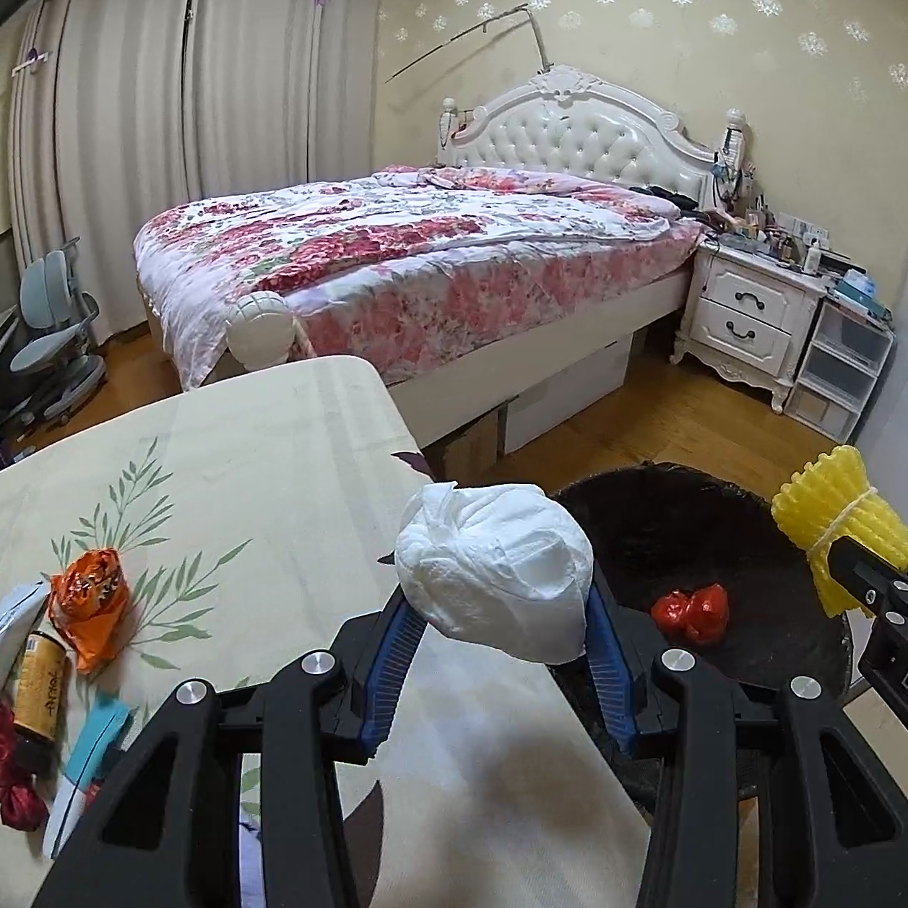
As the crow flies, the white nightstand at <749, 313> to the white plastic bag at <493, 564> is 70.0in.
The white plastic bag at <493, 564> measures 1.8in across.
